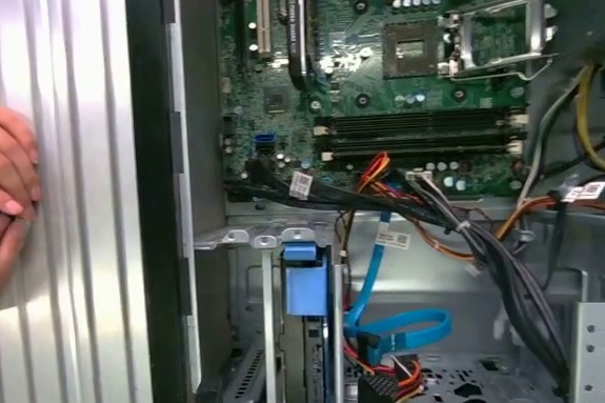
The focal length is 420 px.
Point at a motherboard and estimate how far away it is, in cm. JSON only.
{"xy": [339, 68], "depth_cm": 34.3}
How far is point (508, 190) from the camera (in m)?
0.331
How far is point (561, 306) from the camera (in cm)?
25.9
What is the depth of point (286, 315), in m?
0.232
